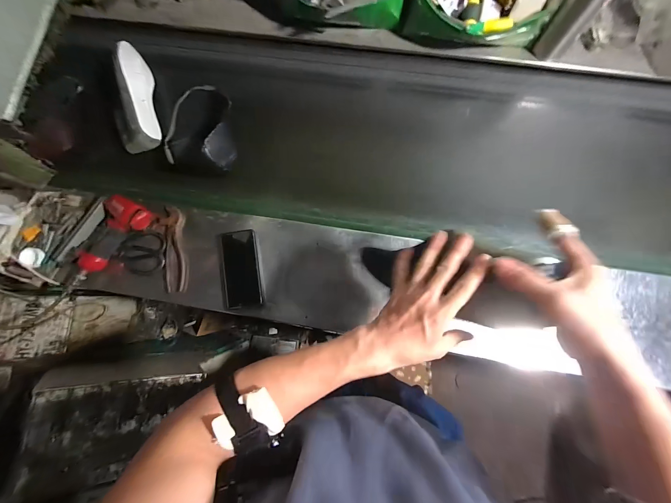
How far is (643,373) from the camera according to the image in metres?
0.587

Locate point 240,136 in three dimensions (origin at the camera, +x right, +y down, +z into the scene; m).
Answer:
(-0.257, -0.312, 0.783)

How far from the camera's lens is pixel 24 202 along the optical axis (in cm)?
76.0

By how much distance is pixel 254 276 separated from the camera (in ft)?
2.062

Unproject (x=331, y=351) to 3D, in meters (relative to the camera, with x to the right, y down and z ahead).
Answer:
(-0.004, 0.118, 0.337)

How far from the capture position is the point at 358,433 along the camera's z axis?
373 mm

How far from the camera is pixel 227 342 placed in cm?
137.0

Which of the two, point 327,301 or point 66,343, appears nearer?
point 327,301

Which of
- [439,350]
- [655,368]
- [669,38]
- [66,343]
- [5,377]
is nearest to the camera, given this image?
[439,350]

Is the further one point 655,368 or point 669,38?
point 669,38

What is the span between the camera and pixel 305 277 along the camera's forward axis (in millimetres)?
640

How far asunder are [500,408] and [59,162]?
1.799 meters

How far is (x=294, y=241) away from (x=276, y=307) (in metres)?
0.149

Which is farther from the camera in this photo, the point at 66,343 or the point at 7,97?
the point at 66,343

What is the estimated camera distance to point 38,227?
76.6 centimetres

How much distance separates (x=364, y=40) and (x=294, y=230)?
0.534 metres

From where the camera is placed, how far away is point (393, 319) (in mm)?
358

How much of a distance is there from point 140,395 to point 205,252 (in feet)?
1.443

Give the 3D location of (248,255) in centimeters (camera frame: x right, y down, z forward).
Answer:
(-19.2, 0.8, 63.5)

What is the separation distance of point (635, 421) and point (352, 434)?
287 mm

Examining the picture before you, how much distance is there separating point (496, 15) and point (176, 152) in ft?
2.695

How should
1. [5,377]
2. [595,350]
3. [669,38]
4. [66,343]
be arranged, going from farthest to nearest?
[66,343]
[5,377]
[669,38]
[595,350]

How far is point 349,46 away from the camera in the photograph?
781mm
